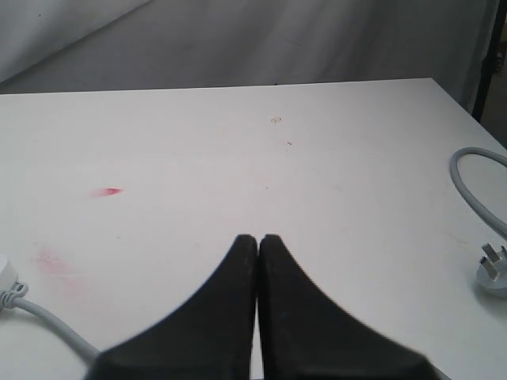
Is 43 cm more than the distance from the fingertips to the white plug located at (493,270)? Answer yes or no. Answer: yes
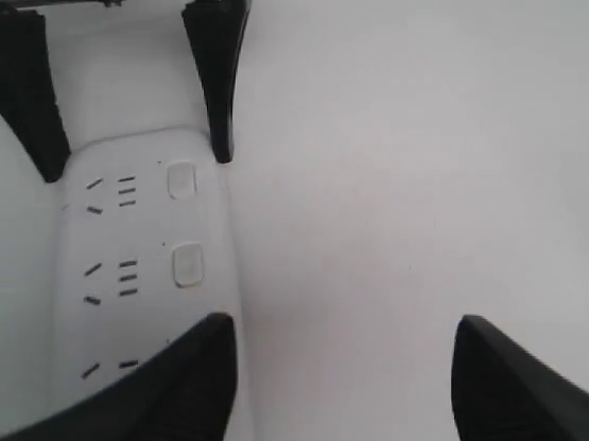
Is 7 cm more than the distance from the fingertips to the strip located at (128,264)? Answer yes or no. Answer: no
